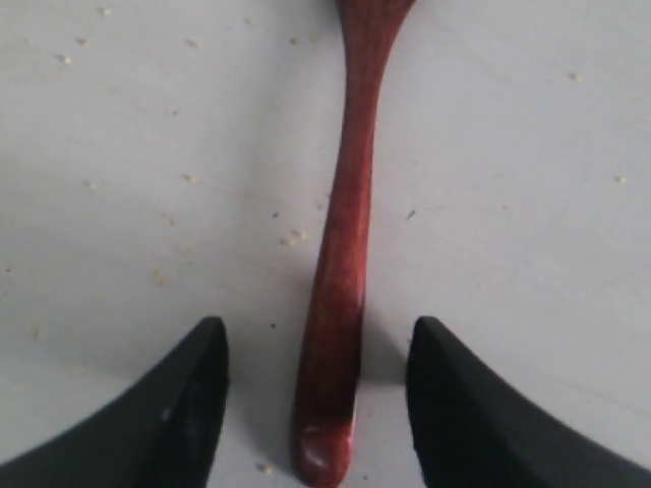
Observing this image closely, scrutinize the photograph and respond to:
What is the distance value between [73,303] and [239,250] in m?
0.041

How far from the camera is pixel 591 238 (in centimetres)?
12.7

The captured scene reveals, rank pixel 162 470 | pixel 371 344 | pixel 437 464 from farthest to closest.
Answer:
1. pixel 371 344
2. pixel 437 464
3. pixel 162 470

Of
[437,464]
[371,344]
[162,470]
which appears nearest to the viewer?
[162,470]

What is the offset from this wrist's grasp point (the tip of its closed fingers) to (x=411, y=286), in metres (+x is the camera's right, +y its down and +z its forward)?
(0.022, -0.016, 0.004)

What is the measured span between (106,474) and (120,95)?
0.315 ft

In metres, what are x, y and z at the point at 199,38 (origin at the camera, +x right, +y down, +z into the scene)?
(-0.032, -0.048, 0.131)

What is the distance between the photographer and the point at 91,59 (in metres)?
0.130

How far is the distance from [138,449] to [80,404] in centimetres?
6.2

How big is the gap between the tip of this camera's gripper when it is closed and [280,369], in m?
0.010

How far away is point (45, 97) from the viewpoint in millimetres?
128

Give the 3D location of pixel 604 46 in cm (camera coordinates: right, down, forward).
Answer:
(7.4, -4.7, 13.4)

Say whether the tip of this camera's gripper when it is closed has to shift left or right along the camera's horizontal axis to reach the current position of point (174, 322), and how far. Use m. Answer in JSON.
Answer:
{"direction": "left", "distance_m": 0.035}

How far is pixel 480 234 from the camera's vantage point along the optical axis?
126mm

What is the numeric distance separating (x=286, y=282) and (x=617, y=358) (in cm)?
8.3

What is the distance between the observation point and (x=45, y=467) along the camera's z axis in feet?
0.203

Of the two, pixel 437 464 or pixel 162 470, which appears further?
pixel 437 464

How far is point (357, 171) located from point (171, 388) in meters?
0.065

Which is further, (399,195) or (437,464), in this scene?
(399,195)

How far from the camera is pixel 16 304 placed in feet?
0.398

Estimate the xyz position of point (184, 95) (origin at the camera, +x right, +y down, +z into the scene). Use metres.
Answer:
(-0.036, -0.033, 0.129)

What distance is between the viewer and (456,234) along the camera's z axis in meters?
0.126

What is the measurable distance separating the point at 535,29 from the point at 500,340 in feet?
0.267

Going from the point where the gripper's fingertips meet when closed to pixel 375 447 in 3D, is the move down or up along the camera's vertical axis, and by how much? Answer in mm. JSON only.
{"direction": "down", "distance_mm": 21}

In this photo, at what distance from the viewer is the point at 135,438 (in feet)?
0.229

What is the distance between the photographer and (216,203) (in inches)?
4.94

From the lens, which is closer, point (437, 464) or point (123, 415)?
point (123, 415)
